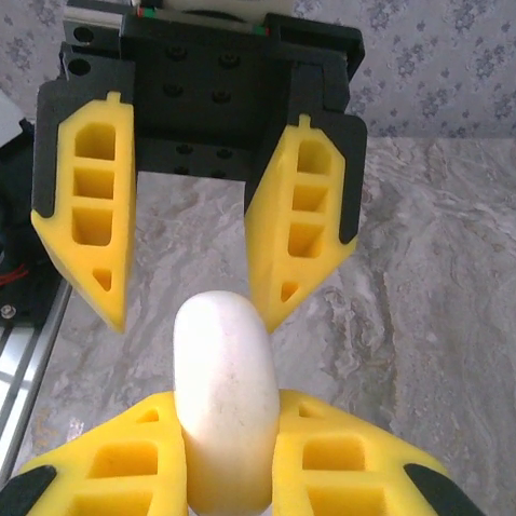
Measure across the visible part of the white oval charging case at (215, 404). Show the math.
True span: about 1.9 cm
Edges: (175, 406), (279, 402)
Apparent span = sqrt((279 - 175)^2 + (406 - 402)^2) = 104 px
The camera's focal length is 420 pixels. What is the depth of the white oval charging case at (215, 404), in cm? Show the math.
Distance = focal length * true span / apparent span = 420 * 1.9 / 104 = 7.7 cm
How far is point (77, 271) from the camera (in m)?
0.112
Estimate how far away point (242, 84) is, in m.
0.137
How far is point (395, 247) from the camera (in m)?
0.488
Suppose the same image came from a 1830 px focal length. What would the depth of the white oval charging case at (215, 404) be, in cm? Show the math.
Distance = focal length * true span / apparent span = 1830 * 1.9 / 104 = 33.4 cm
